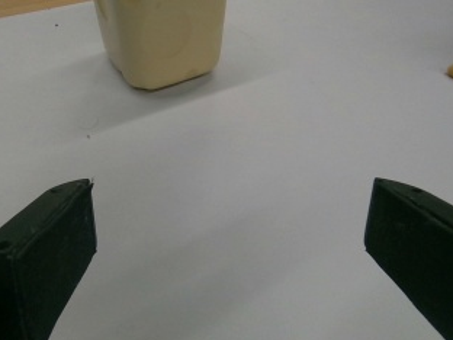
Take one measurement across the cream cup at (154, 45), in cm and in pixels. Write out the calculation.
True size ≈ 9.4 cm
Edge pixels: (103, 45), (221, 45)
Size in pixels = 221 - 103 = 118 px
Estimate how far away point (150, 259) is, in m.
0.169
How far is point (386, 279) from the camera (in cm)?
16.6
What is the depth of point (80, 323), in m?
0.148
